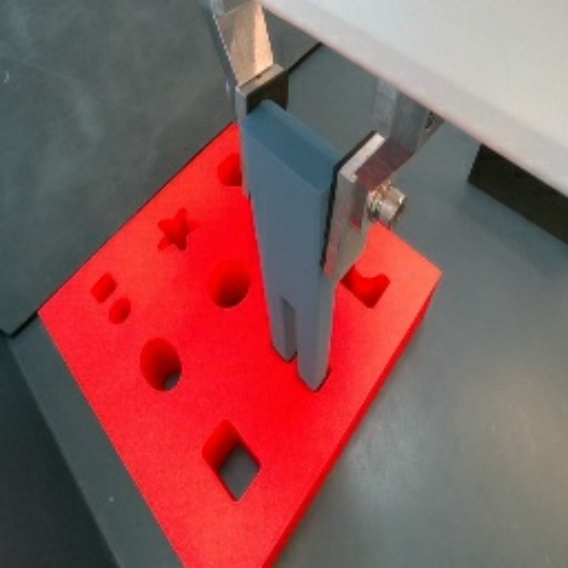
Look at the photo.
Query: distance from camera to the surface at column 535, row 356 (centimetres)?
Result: 27.8 cm
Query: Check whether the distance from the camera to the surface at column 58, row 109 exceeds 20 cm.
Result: yes
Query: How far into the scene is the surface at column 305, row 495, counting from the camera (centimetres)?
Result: 20.7 cm
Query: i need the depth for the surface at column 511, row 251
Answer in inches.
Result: 12.6 in
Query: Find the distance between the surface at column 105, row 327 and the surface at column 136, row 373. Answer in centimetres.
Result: 4.4 cm
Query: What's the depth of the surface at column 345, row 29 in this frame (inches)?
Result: 3.0 in
